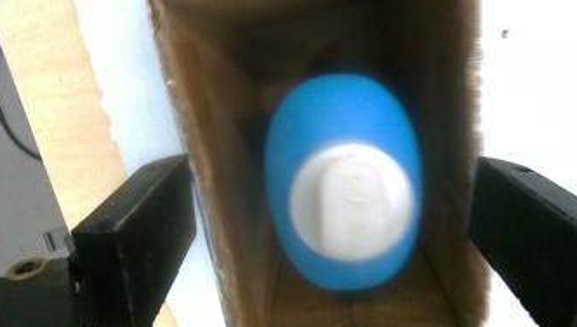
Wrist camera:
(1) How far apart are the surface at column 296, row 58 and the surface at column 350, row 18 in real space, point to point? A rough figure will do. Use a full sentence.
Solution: As the crow flies, the surface at column 296, row 58 to the surface at column 350, row 18 is 5 cm.
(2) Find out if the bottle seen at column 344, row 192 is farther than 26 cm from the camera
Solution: No.
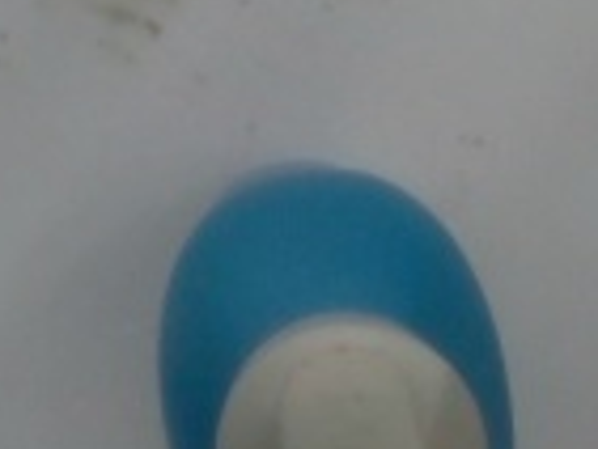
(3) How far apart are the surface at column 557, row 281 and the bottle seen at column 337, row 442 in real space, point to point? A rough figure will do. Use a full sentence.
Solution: As the crow flies, the surface at column 557, row 281 to the bottle seen at column 337, row 442 is 20 cm.
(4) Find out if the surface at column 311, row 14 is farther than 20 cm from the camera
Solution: Yes.
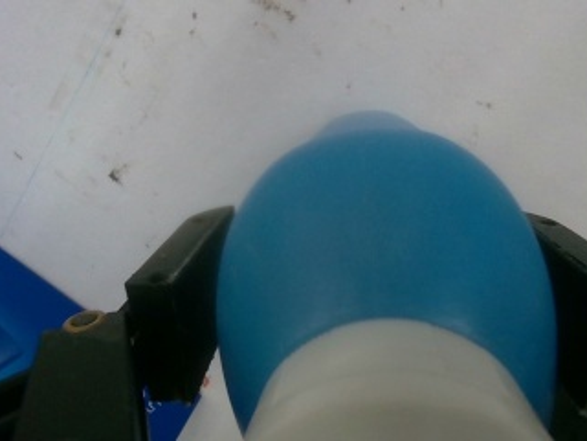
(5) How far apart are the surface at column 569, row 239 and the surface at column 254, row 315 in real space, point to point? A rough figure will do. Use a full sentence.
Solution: As the crow flies, the surface at column 569, row 239 to the surface at column 254, row 315 is 7 cm.
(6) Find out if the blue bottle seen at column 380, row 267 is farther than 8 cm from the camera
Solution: No.
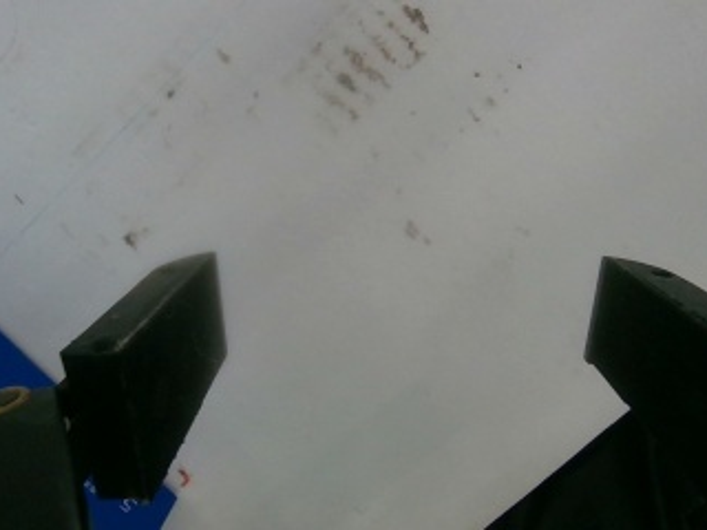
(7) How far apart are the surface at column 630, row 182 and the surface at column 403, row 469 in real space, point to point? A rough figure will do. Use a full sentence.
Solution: As the crow flies, the surface at column 630, row 182 to the surface at column 403, row 469 is 20 cm.
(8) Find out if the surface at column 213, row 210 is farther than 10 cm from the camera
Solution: Yes.
